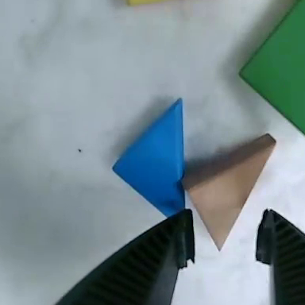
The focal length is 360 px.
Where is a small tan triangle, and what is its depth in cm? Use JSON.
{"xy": [226, 189], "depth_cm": 13.4}
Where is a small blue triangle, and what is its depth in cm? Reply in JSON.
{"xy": [157, 163], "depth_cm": 13.6}
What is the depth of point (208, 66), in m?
0.128
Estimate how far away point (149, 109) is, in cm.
13.6
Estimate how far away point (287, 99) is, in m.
0.120
